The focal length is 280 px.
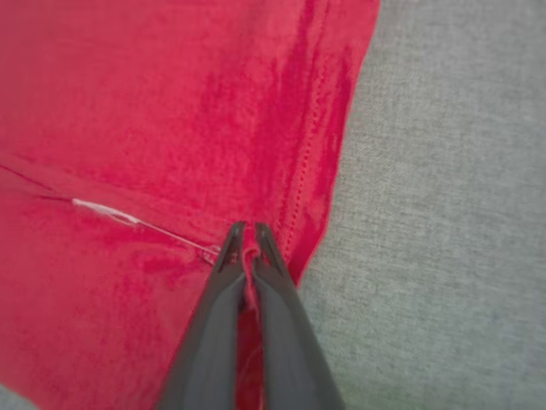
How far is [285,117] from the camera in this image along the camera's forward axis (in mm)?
109

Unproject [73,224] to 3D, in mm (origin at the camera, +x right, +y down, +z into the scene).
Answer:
(-82, 8, 105)

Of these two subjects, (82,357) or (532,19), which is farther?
(532,19)

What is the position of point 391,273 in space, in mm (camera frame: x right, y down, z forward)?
(40, 23, 100)

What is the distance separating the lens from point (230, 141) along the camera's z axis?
110 millimetres

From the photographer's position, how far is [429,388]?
93mm

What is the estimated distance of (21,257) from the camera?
103mm

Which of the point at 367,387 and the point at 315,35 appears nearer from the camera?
the point at 367,387

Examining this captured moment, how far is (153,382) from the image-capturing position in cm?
9.3

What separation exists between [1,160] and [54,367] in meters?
0.094

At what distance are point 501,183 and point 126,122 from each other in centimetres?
14.6

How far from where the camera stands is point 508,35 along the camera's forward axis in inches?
4.77

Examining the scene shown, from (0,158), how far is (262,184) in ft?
0.404

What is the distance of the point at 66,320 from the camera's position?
98 mm

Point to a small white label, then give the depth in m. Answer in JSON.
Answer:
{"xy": [103, 210], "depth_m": 0.105}

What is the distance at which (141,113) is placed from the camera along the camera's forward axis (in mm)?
114

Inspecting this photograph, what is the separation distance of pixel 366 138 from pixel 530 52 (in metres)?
0.078

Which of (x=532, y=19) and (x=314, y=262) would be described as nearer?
(x=314, y=262)
